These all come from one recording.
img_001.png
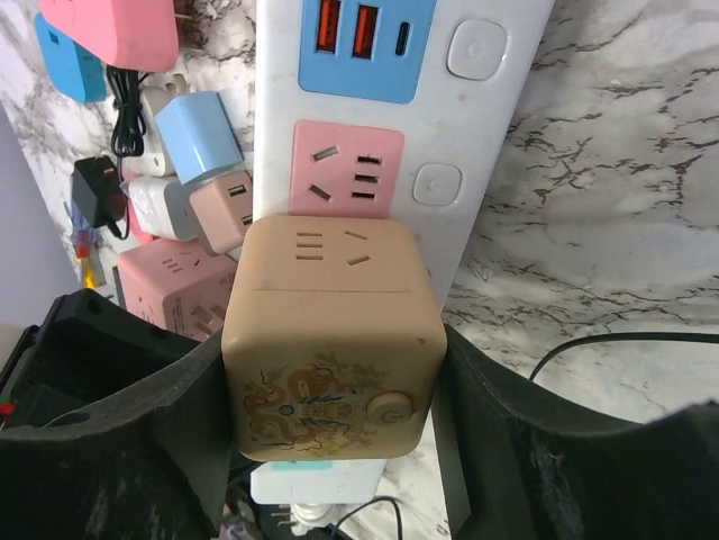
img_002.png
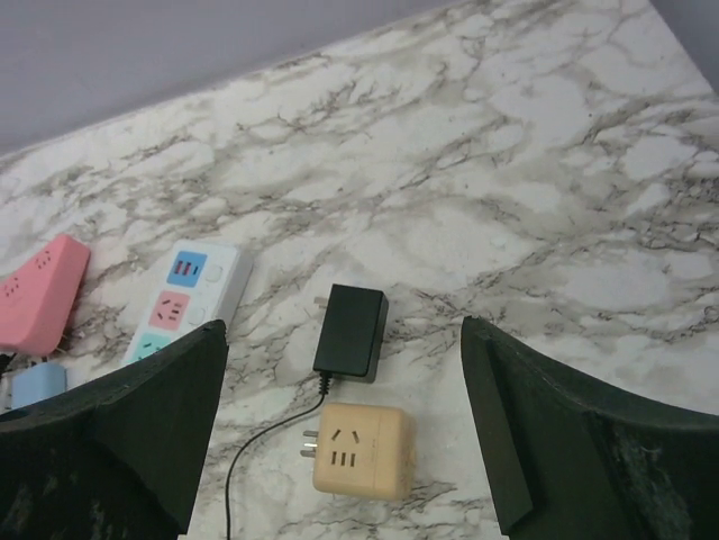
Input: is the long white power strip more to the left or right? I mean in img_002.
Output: left
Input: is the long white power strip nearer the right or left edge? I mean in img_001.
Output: right
